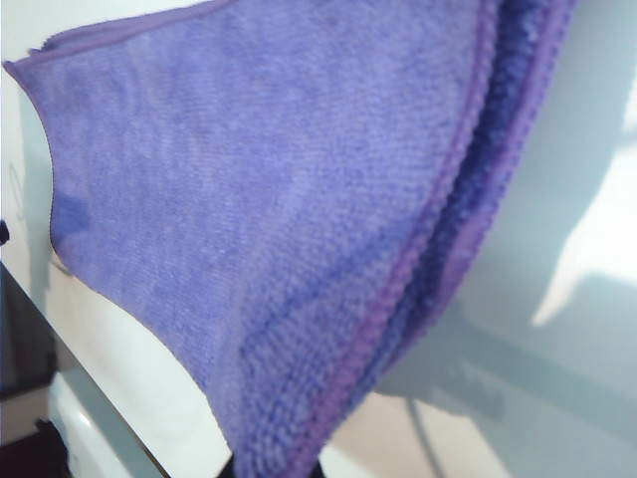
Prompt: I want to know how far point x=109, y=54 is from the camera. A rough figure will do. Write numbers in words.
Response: Twenty-four centimetres.

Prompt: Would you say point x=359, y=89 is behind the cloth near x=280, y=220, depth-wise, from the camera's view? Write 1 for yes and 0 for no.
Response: 0

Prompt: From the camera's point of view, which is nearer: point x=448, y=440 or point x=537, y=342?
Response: Point x=537, y=342.

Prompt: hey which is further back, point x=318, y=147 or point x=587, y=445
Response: Point x=318, y=147.

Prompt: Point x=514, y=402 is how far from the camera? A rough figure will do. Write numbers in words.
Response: Twelve centimetres.

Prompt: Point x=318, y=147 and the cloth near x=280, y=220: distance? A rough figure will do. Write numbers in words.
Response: Three centimetres.

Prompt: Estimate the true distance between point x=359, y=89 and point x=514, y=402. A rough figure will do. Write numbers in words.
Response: Ten centimetres.

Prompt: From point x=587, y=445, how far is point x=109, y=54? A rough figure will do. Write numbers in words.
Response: Twenty-six centimetres.

